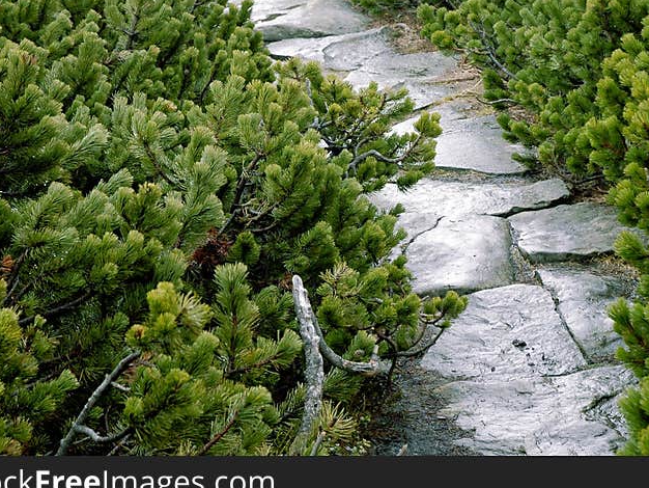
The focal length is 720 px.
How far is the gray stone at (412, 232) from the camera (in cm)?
436.1
